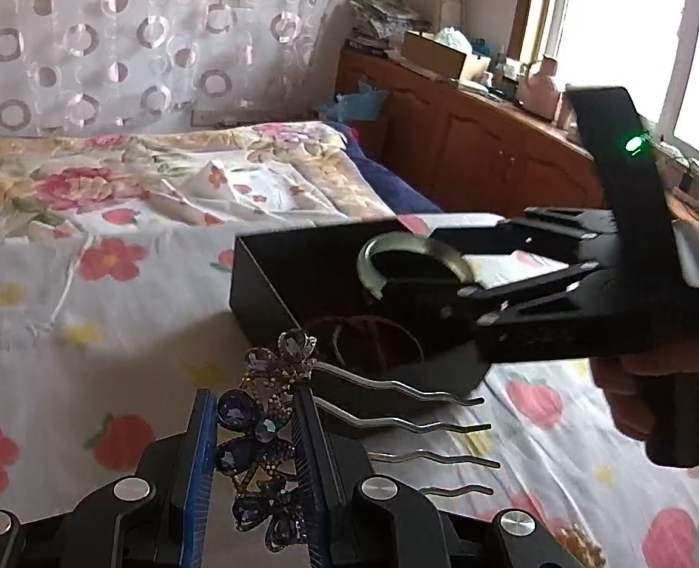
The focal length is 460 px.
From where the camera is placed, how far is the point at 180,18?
1.607 m

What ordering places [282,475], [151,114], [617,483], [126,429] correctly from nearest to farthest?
[282,475]
[126,429]
[617,483]
[151,114]

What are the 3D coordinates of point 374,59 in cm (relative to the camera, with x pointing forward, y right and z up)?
(193.7, 15.6, 103.3)

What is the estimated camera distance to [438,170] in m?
1.784

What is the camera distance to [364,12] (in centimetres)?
194.1

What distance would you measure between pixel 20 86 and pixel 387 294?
6.372 feet

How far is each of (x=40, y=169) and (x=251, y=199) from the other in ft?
1.815

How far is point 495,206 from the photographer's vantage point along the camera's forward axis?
1.580 metres

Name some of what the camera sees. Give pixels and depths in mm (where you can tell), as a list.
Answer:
- bangle [412, 248]
- purple flower hair comb [268, 437]: 116 mm

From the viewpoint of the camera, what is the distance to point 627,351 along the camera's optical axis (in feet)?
0.504

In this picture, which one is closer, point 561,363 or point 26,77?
point 561,363

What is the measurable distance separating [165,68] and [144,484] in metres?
2.050

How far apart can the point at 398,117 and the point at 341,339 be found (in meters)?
1.810

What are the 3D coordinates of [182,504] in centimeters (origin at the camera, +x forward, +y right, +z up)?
(7.0, -2.8, -4.0)

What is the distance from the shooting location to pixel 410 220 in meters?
0.470

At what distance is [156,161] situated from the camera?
106.6 cm

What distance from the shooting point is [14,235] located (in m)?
0.689

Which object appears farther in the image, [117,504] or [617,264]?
[617,264]
